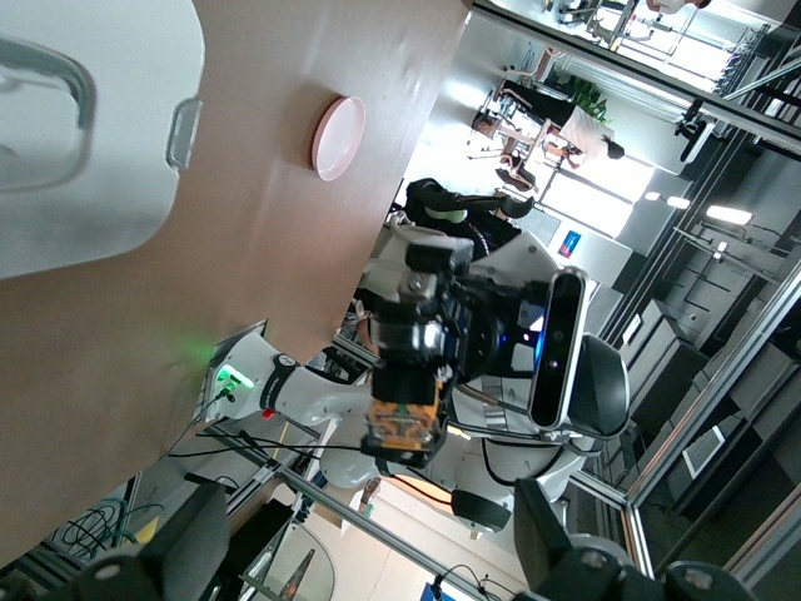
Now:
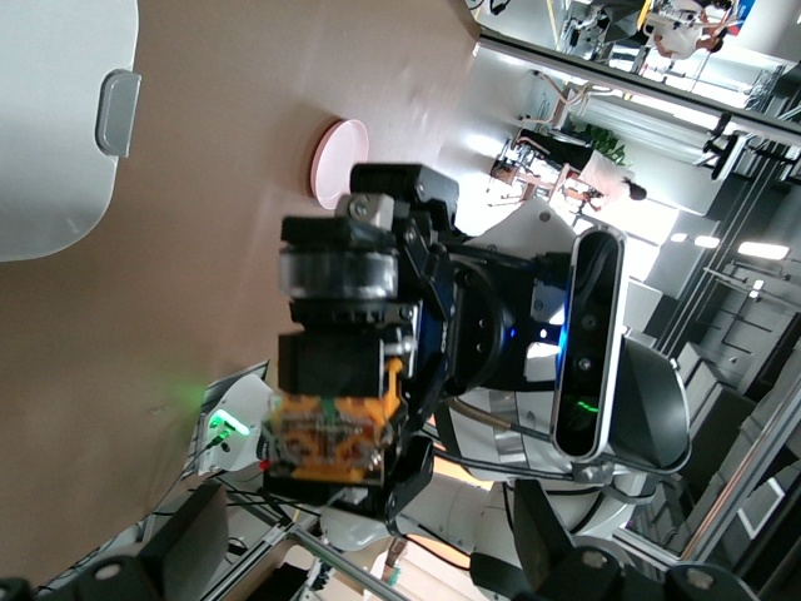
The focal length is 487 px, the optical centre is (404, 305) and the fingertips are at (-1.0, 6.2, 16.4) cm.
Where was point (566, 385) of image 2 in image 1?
[540, 378]
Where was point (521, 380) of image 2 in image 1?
[508, 369]
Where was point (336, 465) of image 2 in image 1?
[406, 440]
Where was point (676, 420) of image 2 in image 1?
[618, 401]
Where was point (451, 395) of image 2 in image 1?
[460, 383]
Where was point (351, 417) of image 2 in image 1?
[416, 414]
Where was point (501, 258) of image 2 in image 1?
[498, 289]
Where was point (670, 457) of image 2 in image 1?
[611, 427]
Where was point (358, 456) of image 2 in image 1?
[418, 435]
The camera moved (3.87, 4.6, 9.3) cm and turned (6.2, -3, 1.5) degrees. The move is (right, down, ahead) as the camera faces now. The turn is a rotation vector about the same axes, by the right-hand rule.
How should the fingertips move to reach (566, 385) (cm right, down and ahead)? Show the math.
In image 1: (540, 378)
Lens distortion: small
Without the rotation = (540, 378) rotated by (-6.2, 3, -1.5) degrees = (574, 431)
Disparity in y = 431 - 385 = 46 px
Pixels from centre = 431 - 305 = 126 px
Depth = (focal length * move down - pixels from centre * move ahead) / disparity = (487 * 4.6 - 126 * 9.3) / 46 = (2240.2 - 1171.8) / 46 = 1068.4 / 46 = 23.2 cm
Right of the camera = (x - centre x) * depth / focal length = (566 - 404) * 23.2 / 487 = 7.7 cm
Down from the camera = (y - centre y) * depth / focal length = (385 - 305) * 23.2 / 487 = 3.8 cm
From the fingertips = (right, down, depth) - fingertips = (7.7, 3.8, 23.2) - (-1.0, 6.2, 16.4) = (8.7, -2.4, 6.8) cm
Between the fingers? no
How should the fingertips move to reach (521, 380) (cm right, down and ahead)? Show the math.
In image 1: (508, 369)
Lens distortion: small
Without the rotation = (508, 369) rotated by (-6.2, 3, -1.5) degrees = (540, 422)
Disparity in y = 422 - 380 = 42 px
Pixels from centre = 422 - 305 = 117 px
Depth = (focal length * move down - pixels from centre * move ahead) / disparity = (487 * 4.6 - 117 * 9.3) / 42 = (2240.2 - 1088.1) / 42 = 1152.1 / 42 = 27.4 cm
Right of the camera = (x - centre x) * depth / focal length = (521 - 404) * 27.4 / 487 = 6.6 cm
Down from the camera = (y - centre y) * depth / focal length = (380 - 305) * 27.4 / 487 = 4.2 cm
From the fingertips = (right, down, depth) - fingertips = (6.6, 4.2, 27.4) - (-1.0, 6.2, 16.4) = (7.6, -2.0, 11.0) cm
Between the fingers? no
